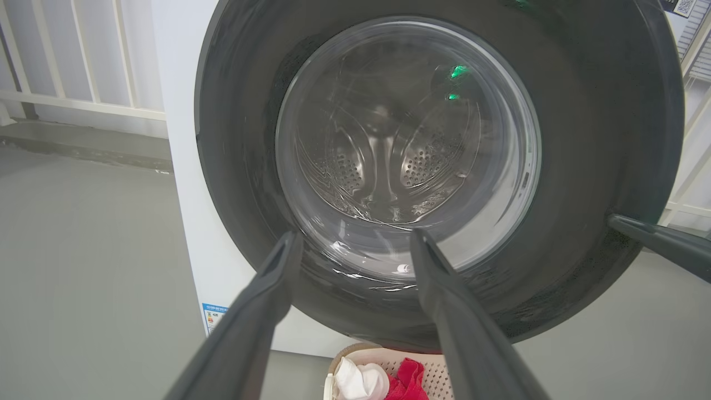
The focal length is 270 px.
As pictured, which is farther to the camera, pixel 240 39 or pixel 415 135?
pixel 415 135

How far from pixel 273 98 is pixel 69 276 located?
745mm

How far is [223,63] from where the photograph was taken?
276 millimetres

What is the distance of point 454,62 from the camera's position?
323 millimetres

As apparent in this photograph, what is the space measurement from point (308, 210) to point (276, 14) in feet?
0.806

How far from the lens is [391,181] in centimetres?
41.3

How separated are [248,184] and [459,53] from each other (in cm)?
30.0

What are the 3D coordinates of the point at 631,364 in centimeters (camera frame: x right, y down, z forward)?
(68.8, 42.4, 63.5)

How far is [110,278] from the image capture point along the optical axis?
647mm

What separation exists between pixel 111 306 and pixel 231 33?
26.51 inches

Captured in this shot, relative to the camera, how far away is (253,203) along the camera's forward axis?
1.192 ft

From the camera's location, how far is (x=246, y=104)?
1.016ft

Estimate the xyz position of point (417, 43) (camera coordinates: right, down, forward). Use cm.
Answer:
(7.2, -17.4, 31.0)

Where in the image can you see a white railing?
(83,105)

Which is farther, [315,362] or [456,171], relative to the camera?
[315,362]

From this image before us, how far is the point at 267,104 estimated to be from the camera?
321 millimetres

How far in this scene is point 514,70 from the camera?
29.3 cm

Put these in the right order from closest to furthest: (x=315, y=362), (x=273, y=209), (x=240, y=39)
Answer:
(x=240, y=39)
(x=273, y=209)
(x=315, y=362)
